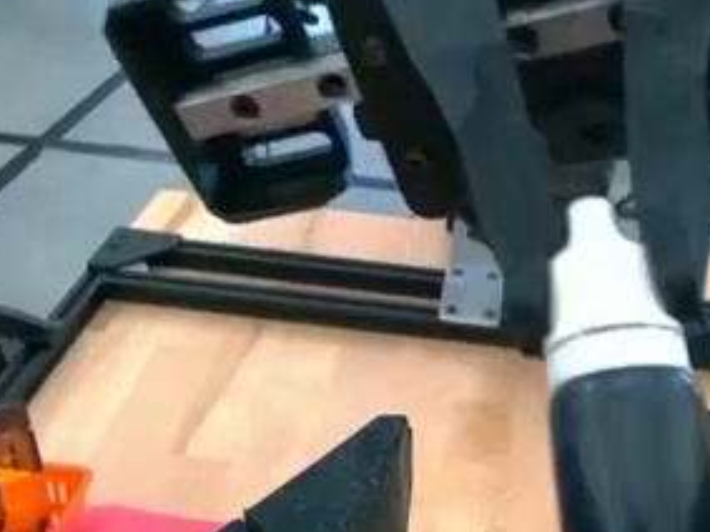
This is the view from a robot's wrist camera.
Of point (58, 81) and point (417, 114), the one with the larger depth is point (58, 81).
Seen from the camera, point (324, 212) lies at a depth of thirty-two inches.
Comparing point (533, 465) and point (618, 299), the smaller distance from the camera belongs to point (618, 299).
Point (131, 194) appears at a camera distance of ninety-nine inches.
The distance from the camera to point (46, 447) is twenty-three inches.
